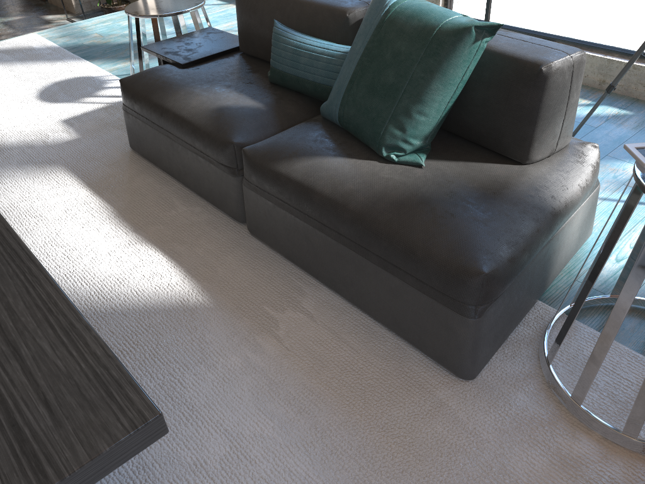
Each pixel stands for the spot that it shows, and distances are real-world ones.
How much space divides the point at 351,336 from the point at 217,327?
415 millimetres

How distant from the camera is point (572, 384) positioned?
1500 mm

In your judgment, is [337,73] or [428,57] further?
[337,73]

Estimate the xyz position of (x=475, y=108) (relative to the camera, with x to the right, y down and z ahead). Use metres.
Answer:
(0.48, -0.42, 1.76)

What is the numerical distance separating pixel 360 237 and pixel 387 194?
0.15m

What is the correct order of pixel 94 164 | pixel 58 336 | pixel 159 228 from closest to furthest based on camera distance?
pixel 58 336 → pixel 159 228 → pixel 94 164

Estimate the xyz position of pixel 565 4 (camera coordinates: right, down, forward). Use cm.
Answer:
(132, -129, 304)

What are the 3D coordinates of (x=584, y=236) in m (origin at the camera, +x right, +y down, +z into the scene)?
(0.90, -0.02, 1.91)

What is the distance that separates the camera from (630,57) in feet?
9.48

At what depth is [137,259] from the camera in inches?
80.4

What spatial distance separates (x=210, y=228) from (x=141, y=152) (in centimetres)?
74

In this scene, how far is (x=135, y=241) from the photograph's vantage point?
2137 millimetres

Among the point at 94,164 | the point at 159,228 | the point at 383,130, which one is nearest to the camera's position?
the point at 383,130

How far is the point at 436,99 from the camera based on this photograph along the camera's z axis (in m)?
1.66

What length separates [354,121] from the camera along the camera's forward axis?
1.81 meters

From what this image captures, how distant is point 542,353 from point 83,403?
3.88 ft

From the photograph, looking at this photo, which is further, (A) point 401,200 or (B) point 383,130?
(B) point 383,130

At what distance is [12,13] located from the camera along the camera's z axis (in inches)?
277

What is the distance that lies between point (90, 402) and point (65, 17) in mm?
6838

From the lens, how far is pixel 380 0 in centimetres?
179

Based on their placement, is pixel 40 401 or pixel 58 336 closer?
pixel 40 401

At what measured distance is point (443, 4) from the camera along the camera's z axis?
11.8ft

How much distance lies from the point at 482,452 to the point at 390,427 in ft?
0.75
